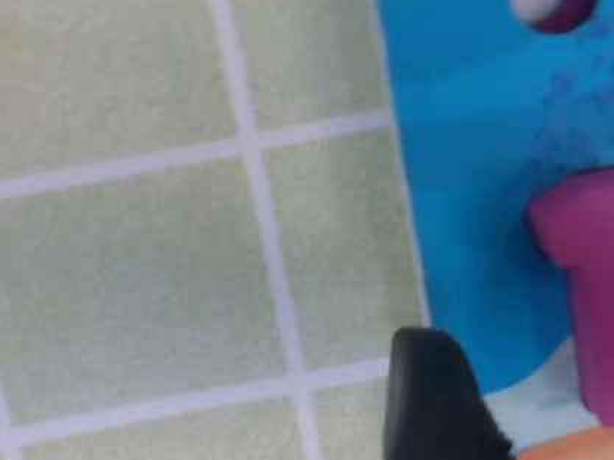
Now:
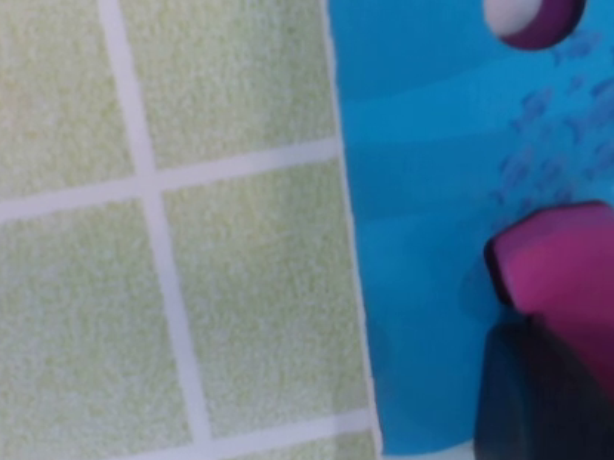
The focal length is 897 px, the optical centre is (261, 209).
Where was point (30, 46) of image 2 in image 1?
[149, 23]
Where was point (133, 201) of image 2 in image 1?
[237, 158]
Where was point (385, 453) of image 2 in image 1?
hidden
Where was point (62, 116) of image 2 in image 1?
[176, 83]
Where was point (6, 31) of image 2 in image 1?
[129, 10]
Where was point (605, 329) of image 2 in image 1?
moved
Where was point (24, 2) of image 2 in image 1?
out of view
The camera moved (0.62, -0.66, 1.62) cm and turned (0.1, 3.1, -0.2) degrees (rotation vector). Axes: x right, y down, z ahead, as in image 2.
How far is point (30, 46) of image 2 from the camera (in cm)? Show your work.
In image 1: (149, 23)
Lens distortion: small
Corrected for the turn = (149, 23) rotated by (-0.1, -3.1, 0.2) degrees = (100, 23)
Parallax in x = 100 - 30 = 70 px
Pixels from centre = 100 - 261 = -161 px
Depth = (focal length * move right - pixels from centre * move ahead) / parallax = (897 * 0.62 - (-161) * 1.62) / 70 = (556.14 - (-260.82)) / 70 = 816.96 / 70 = 11.7 cm
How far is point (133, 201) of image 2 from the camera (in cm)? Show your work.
In image 1: (237, 158)
Lens distortion: small
Corrected for the turn = (237, 158) rotated by (-0.1, -3.1, 0.2) degrees = (188, 159)
Parallax in x = 188 - 133 = 55 px
Pixels from centre = 188 - 261 = -73 px
Depth = (focal length * move right - pixels from centre * move ahead) / parallax = (897 * 0.62 - (-73) * 1.62) / 55 = (556.14 - (-118.26)) / 55 = 674.4 / 55 = 12.3 cm
